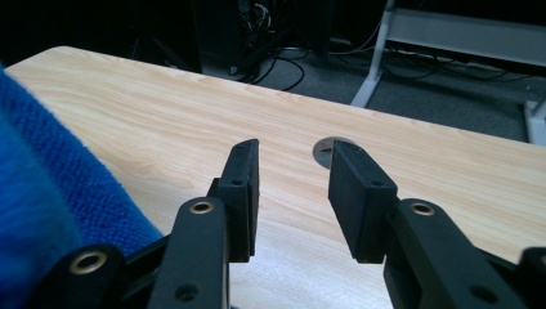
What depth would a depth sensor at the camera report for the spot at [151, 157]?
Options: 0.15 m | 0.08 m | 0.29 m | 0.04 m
0.29 m
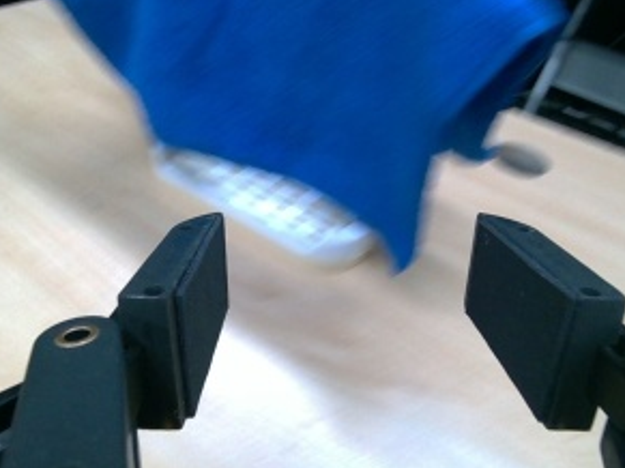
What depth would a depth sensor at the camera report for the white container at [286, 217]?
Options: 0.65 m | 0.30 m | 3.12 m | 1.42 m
0.30 m
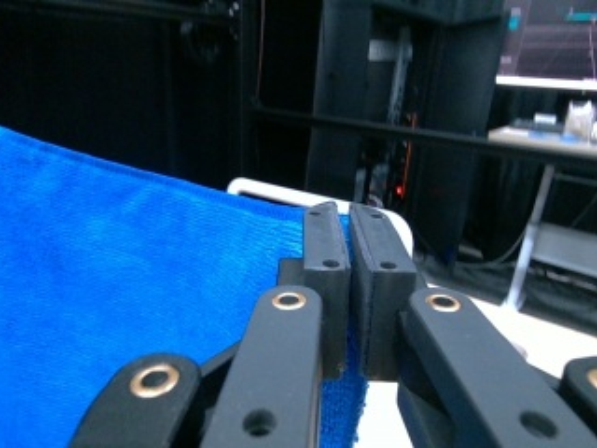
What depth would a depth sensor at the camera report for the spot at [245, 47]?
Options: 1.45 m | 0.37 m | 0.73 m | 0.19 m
1.45 m
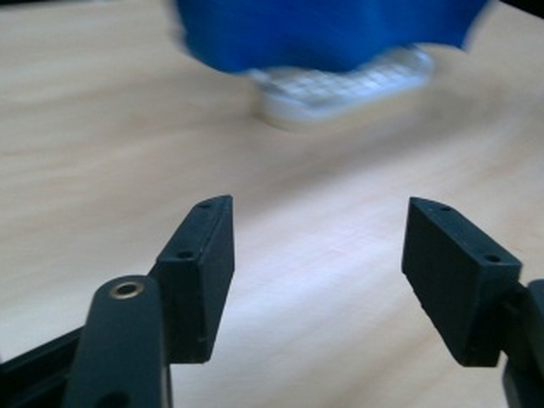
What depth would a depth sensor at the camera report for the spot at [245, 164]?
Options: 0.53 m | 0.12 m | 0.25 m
0.25 m
